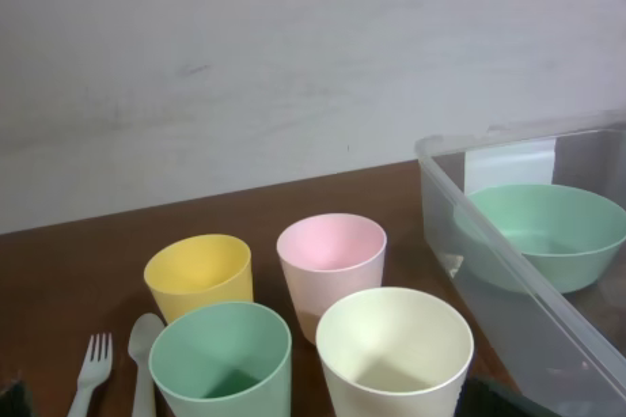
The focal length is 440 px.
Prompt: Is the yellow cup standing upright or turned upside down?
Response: Standing upright

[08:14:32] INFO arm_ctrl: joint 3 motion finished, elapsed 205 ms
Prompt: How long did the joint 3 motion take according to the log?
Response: 205 ms

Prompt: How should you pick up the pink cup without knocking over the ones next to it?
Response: Grip its rim gently from above, lift straight up

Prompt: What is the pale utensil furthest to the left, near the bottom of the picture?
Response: A fork

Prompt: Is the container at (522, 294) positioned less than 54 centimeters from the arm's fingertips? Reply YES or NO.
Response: YES.

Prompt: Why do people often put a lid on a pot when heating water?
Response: A lid keeps the heat in, so the water boils faster.

